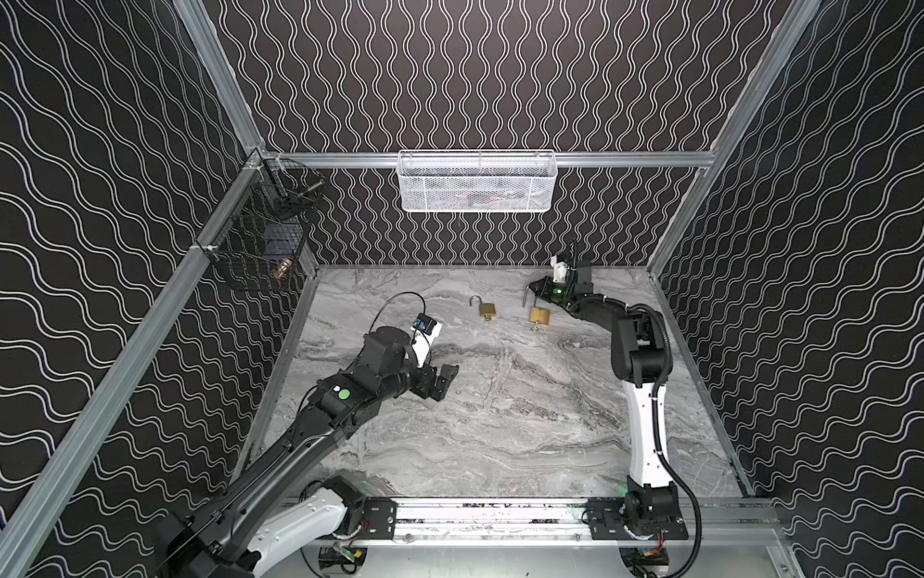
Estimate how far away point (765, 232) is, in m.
0.795
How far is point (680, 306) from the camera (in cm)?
113.8
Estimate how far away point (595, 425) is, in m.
0.891
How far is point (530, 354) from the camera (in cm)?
101.9
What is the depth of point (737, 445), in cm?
88.9
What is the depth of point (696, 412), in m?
0.911
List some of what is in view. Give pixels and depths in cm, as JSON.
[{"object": "small brass padlock", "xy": [486, 310], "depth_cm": 111.0}]
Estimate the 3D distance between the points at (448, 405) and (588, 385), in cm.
37.9
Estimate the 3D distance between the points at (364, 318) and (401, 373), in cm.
53.2
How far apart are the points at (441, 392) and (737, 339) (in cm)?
73.8
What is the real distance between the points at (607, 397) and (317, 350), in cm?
80.7
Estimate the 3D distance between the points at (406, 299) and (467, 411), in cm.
41.4
